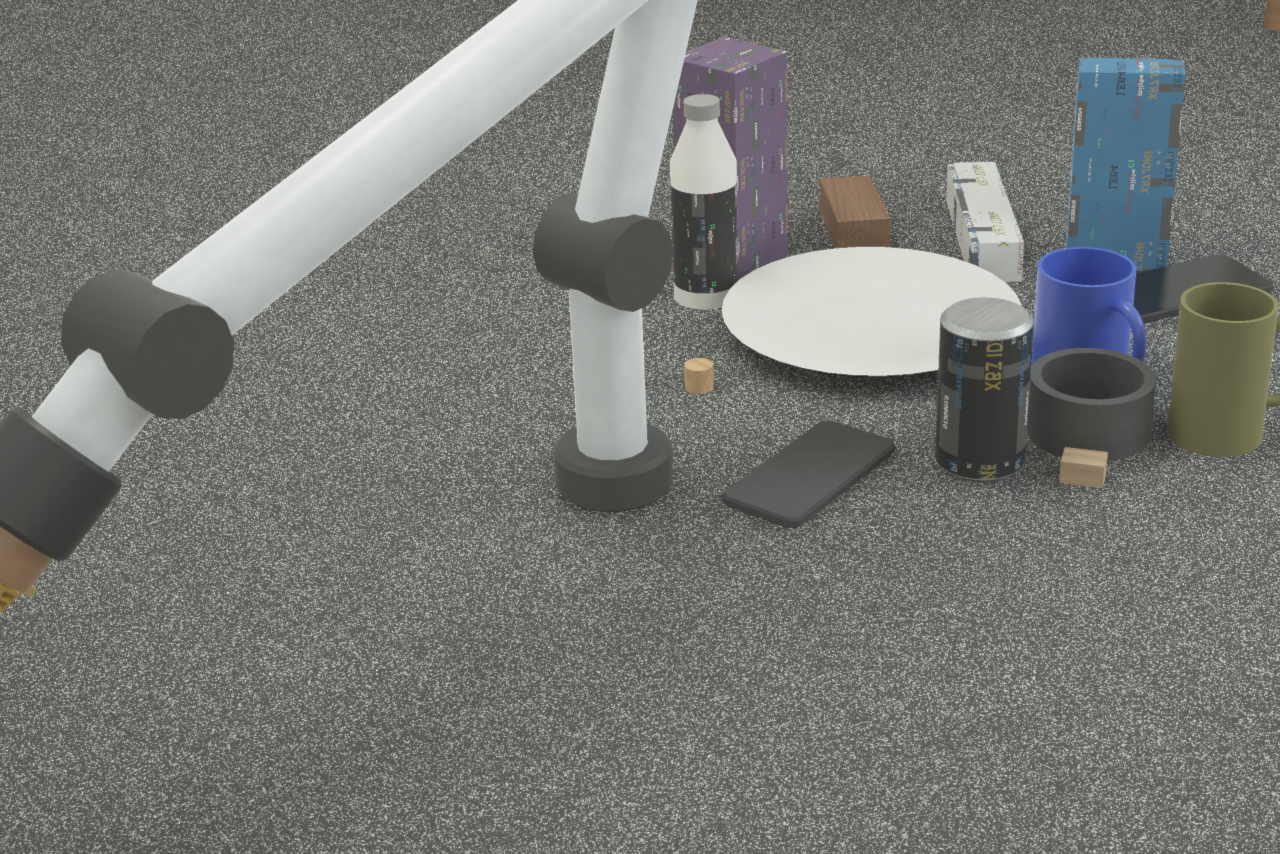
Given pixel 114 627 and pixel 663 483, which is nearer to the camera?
pixel 114 627

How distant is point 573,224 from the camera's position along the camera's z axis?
4.569ft

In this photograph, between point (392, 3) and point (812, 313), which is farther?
point (392, 3)

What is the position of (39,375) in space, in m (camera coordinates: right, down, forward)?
(-0.501, -0.043, 1.698)

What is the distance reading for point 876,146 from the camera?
6.847 feet

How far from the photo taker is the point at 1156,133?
1733 mm

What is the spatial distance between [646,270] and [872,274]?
43.8cm

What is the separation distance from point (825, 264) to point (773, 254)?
0.06 meters

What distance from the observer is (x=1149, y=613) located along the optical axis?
1.33 meters

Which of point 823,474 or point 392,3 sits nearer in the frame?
point 823,474

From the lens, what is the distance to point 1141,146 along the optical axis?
1.74 metres

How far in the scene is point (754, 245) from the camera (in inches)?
70.87

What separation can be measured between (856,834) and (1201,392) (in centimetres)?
51.3

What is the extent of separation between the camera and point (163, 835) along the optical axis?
1.17 meters

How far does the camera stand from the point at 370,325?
175.9 centimetres

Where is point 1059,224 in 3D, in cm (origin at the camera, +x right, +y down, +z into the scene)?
(39.1, -18.9, 189.4)

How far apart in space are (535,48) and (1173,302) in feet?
2.30
